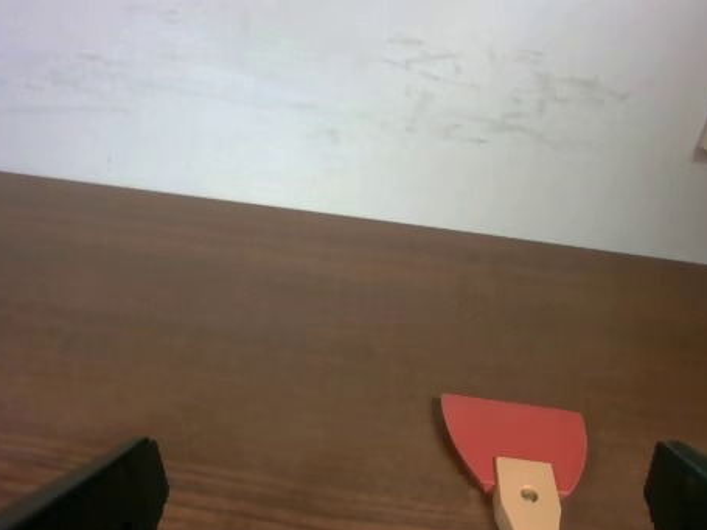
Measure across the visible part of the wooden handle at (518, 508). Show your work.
Physical size ~ 3.6 cm
Opposite edges: (494, 508), (560, 508)
Size in pixels = 560 - 494 = 66 px
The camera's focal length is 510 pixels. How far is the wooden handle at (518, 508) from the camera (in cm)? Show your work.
Depth = focal length * physical size / size in pixels = 510 * 3.6 / 66 = 27.8 cm
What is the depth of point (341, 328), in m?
0.427
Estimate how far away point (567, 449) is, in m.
0.318
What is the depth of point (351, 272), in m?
0.509
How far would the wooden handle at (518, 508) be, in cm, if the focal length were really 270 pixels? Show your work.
Depth = focal length * physical size / size in pixels = 270 * 3.6 / 66 = 14.7 cm
